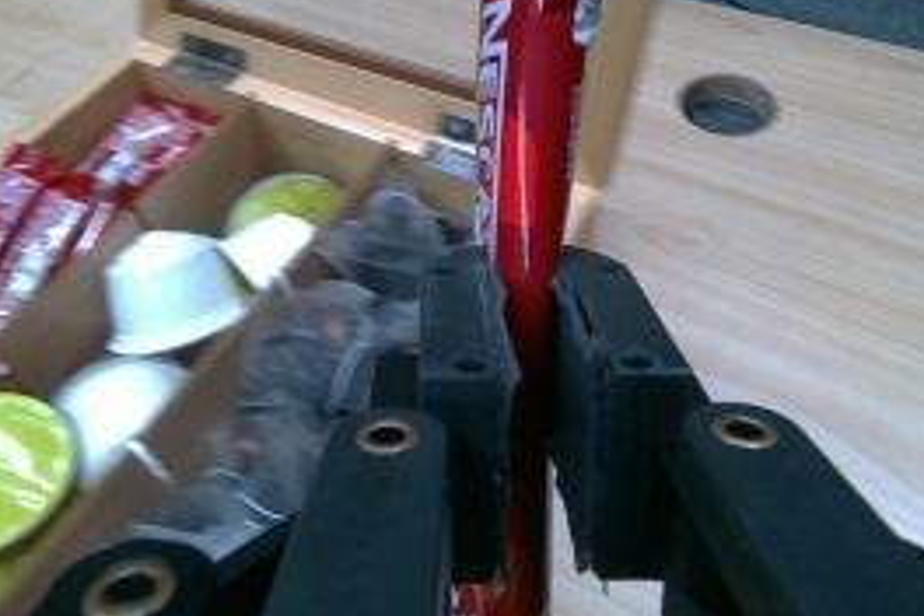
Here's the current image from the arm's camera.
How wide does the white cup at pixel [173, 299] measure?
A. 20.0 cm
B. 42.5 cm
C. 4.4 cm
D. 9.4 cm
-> C.
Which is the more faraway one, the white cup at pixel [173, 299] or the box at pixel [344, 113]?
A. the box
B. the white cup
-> A.
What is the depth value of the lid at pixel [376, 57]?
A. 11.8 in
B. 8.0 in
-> A.
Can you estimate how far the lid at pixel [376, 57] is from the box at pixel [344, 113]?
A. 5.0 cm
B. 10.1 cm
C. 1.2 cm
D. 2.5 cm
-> D.
